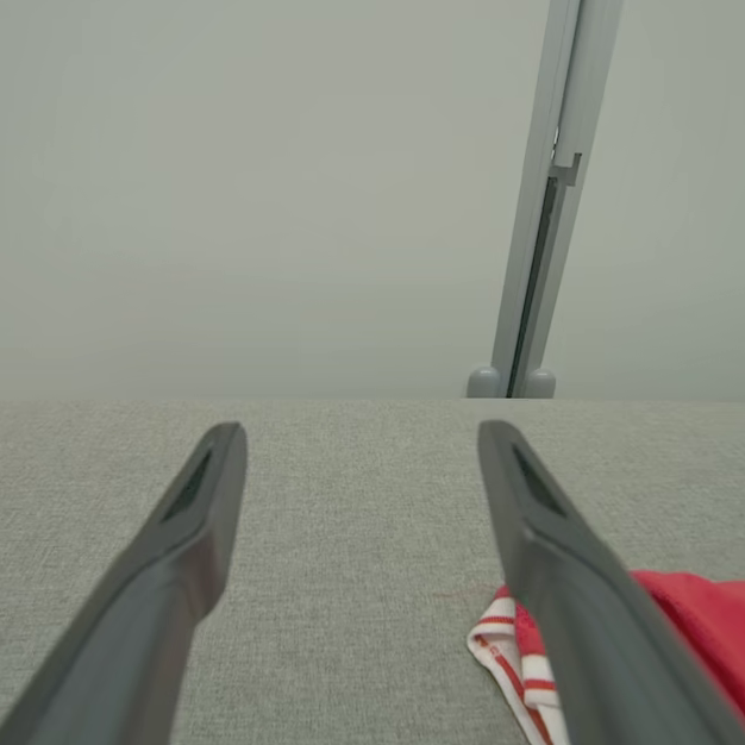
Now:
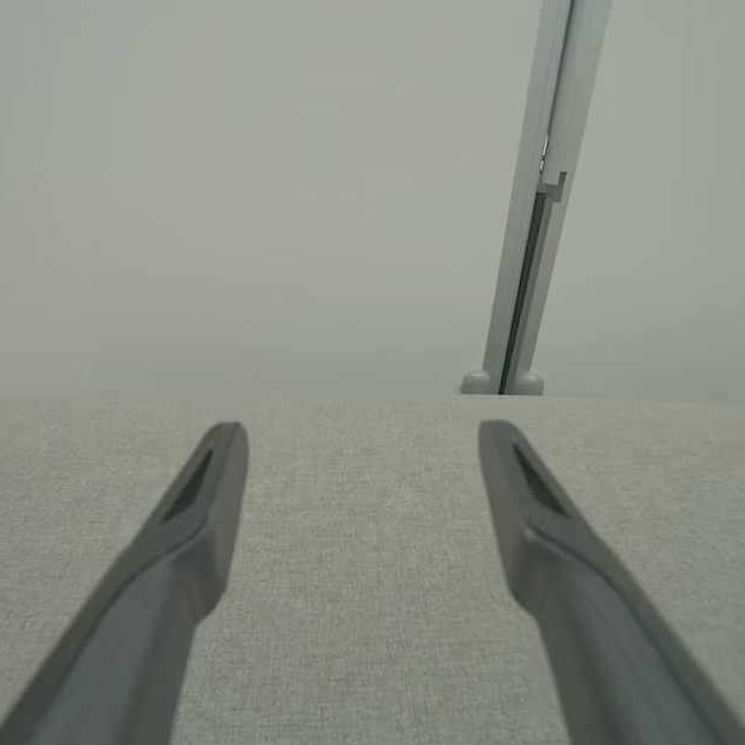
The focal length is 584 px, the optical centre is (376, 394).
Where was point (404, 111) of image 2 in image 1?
[404, 88]
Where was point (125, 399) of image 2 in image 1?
[98, 410]
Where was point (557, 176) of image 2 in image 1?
[571, 158]
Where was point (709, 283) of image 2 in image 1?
[732, 272]
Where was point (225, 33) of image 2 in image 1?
[209, 4]
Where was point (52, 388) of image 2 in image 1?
[32, 391]
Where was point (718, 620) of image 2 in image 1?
out of view
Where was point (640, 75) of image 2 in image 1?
[661, 47]
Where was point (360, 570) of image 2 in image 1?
[365, 625]
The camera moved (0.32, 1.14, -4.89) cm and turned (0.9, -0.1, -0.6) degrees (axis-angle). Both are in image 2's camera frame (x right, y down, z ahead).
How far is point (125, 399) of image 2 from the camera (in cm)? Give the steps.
Match in image 1: (98, 410)
Lens distortion: small
Without the rotation = (98, 410) rotated by (-0.9, 0.1, 0.6) degrees = (99, 416)
Parallax in x = 99 - 125 = -26 px
Pixels from centre = 99 - 376 = -277 px
Depth = (focal length * move right - pixels from centre * move ahead) / parallax = (584 * 0.32 - (-277) * (-4.89)) / (-26) = (186.88 - 1354.53) / (-26) = -1167.65 / (-26) = 44.9 cm
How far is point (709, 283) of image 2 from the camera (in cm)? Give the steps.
Match in image 1: (732, 272)
Lens distortion: small
Without the rotation = (732, 272) rotated by (-0.9, 0.1, 0.6) degrees = (734, 285)
Parallax in x = 734 - 709 = 25 px
Pixels from centre = 734 - 376 = 358 px
Depth = (focal length * move right - pixels from centre * move ahead) / parallax = (584 * 0.32 - 358 * (-4.89)) / 25 = (186.88 - (-1750.62)) / 25 = 1937.5 / 25 = 77.5 cm
